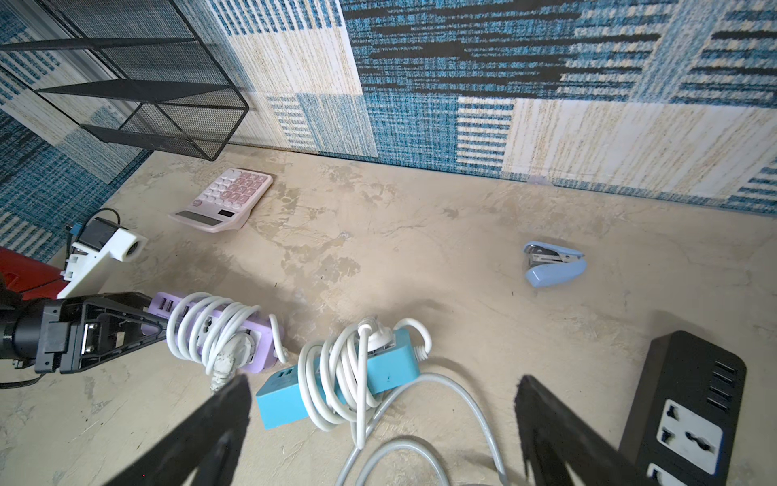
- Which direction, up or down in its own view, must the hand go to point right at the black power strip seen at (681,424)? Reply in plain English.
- Down.
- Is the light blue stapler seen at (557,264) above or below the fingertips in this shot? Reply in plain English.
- In the shot, the light blue stapler seen at (557,264) is above the fingertips.
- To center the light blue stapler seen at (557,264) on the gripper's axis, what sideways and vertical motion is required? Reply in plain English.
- The gripper should go 19.1cm right and 7.0cm down.
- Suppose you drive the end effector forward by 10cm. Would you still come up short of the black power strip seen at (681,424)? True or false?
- false
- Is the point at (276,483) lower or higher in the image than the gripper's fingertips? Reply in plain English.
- The point at (276,483) is lower in the image.
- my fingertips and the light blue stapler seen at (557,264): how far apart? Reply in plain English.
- 28.6cm from the fingertips.
